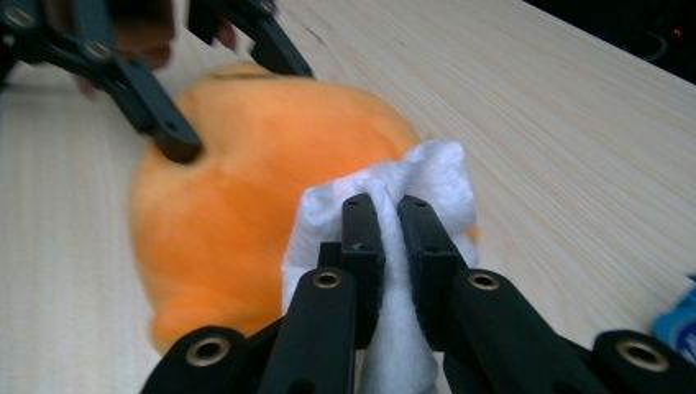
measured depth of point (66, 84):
11 in.
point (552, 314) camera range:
7 in.
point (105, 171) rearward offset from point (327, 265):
5 in.
